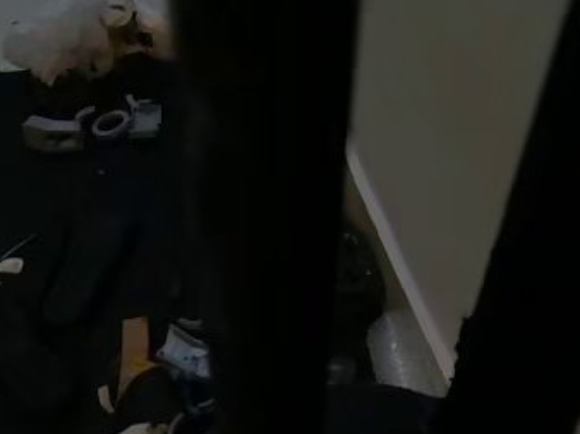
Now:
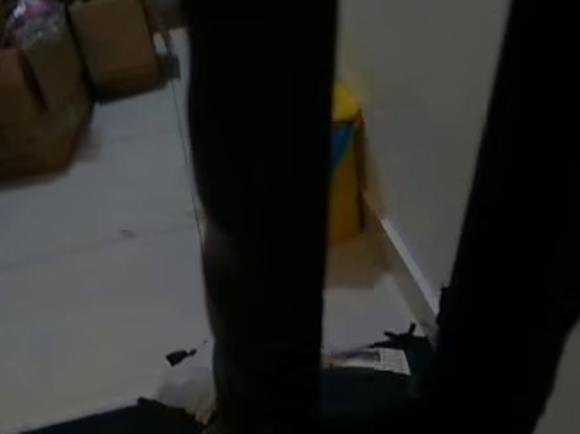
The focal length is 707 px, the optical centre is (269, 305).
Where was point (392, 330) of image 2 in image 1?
hidden
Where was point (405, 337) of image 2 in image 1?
hidden
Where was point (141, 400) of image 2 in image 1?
out of view
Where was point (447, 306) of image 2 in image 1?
on the gripper
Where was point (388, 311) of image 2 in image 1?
hidden
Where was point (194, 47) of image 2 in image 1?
out of view
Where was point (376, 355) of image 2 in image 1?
hidden
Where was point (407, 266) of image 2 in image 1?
out of view
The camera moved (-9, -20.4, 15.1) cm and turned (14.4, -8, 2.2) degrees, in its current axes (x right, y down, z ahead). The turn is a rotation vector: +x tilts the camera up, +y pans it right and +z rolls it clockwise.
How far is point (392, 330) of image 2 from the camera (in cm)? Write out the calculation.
Match in image 1: hidden, so can't triangulate
Estimated depth ≈ 109.2 cm
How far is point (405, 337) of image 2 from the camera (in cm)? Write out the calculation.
Match in image 1: hidden, so can't triangulate
Estimated depth ≈ 106.4 cm
